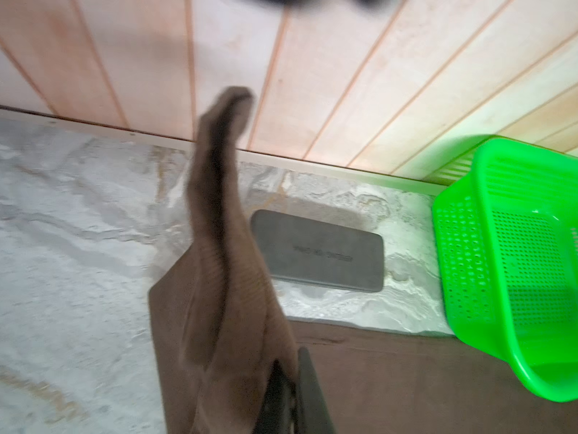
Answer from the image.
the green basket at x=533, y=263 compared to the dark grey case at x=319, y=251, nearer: The dark grey case.
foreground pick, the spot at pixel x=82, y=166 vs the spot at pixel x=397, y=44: The spot at pixel x=397, y=44.
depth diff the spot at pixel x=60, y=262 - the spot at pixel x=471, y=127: -7.3cm.
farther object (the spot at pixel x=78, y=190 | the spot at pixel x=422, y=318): The spot at pixel x=422, y=318.
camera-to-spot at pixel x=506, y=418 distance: 31.6cm.
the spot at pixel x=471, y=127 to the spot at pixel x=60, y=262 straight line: 44.5cm.
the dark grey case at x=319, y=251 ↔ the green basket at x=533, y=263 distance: 40.4cm.
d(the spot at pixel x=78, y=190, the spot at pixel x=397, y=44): 30.6cm.
